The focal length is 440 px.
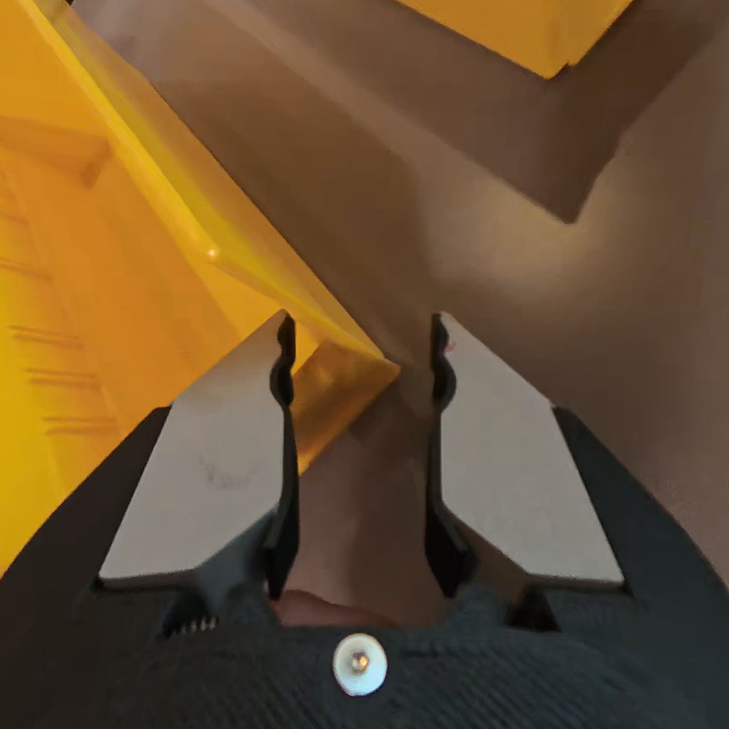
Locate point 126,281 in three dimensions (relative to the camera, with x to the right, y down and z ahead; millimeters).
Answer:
(-129, -45, 238)

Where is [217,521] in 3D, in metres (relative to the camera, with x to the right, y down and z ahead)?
(-0.023, 0.025, 0.070)

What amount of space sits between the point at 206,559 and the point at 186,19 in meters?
0.34

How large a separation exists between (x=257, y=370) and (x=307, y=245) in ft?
0.38

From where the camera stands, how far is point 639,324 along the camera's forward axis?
138 mm

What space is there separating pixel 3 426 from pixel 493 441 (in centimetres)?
16.0

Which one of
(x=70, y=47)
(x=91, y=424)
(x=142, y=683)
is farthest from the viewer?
(x=91, y=424)

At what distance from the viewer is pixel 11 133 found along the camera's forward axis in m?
0.25

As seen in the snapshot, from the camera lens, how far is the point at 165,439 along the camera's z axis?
8.5cm

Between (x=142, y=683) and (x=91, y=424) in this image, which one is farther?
(x=91, y=424)

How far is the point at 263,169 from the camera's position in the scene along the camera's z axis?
226 millimetres

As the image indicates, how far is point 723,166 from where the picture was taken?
133mm

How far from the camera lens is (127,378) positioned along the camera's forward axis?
0.655ft

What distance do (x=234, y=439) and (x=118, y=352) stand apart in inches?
5.96

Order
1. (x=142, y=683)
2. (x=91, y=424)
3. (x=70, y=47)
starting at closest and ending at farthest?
(x=142, y=683) < (x=70, y=47) < (x=91, y=424)

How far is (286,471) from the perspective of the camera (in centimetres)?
7.8

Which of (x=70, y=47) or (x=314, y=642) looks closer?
(x=314, y=642)

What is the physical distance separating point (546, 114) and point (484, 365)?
0.373ft

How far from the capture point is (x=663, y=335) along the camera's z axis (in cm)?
13.5

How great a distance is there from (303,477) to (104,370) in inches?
3.92

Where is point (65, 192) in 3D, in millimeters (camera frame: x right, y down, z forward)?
(-180, -104, 263)

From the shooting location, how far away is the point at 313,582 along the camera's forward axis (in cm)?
17.9

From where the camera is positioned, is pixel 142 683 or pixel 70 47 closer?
pixel 142 683
